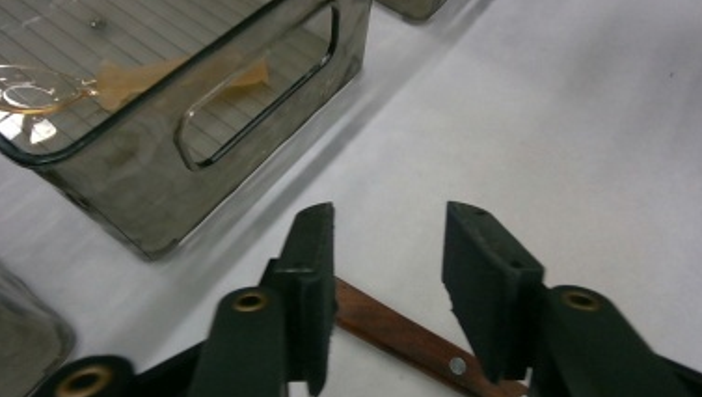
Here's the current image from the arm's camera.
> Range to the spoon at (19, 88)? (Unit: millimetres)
195 millimetres
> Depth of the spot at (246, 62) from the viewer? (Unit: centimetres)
13.3 centimetres
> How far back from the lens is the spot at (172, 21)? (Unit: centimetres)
22.6 centimetres
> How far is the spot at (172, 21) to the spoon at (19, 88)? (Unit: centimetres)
8.2 centimetres
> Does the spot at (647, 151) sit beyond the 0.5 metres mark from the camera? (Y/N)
N
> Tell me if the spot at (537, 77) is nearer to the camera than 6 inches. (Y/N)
N
